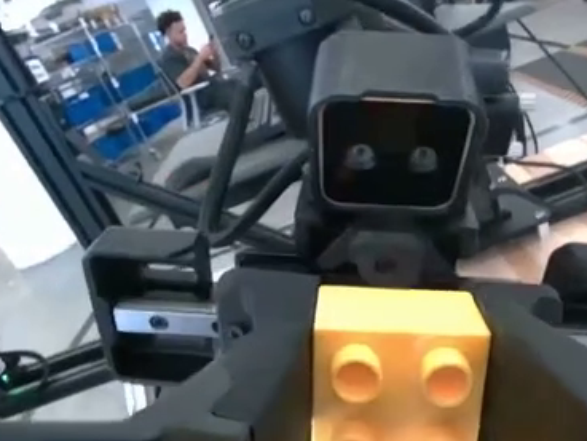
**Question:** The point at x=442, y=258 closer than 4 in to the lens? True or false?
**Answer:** false

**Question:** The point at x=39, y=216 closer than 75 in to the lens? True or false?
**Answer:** false

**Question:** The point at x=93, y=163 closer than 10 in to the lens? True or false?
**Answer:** false

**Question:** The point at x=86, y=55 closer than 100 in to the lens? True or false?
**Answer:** false

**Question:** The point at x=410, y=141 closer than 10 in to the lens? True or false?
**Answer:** true

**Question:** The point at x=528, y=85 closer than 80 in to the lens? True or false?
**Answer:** false

